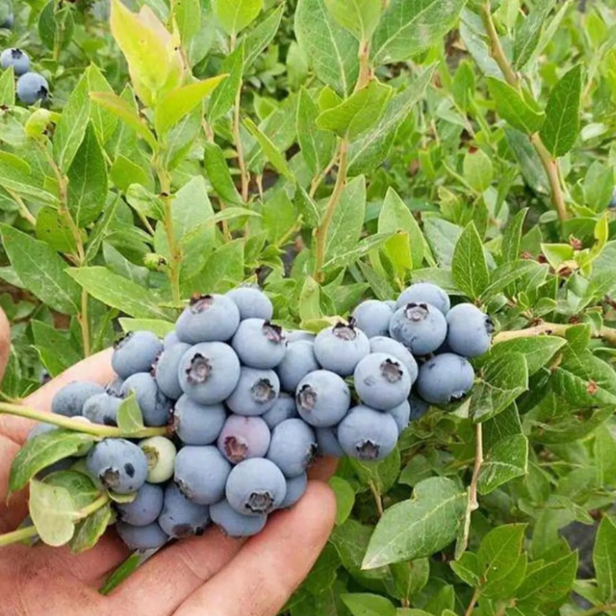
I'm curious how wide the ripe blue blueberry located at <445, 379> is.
about 1.6 centimeters
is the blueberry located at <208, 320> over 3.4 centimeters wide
nope
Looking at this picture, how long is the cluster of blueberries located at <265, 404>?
about 11.5 centimeters
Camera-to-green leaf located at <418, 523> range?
about 33.8 centimeters
